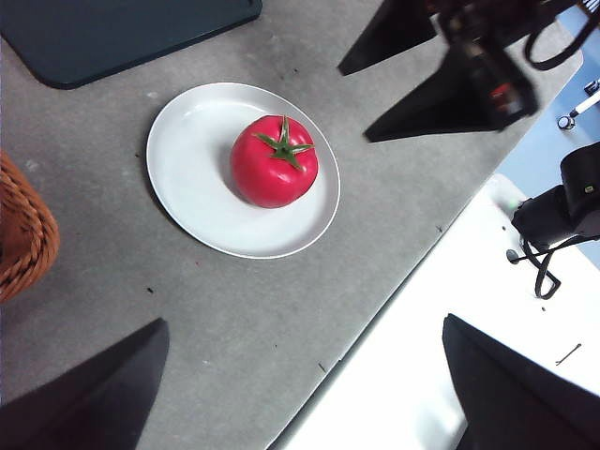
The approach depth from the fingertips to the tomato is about 0.256 m.
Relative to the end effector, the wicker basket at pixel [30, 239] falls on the left.
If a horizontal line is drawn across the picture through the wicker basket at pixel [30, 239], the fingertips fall below it.
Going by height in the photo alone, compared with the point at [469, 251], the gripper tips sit lower.
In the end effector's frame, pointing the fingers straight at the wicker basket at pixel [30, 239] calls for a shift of 0.172 m left and 0.030 m down.
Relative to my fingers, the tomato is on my left.
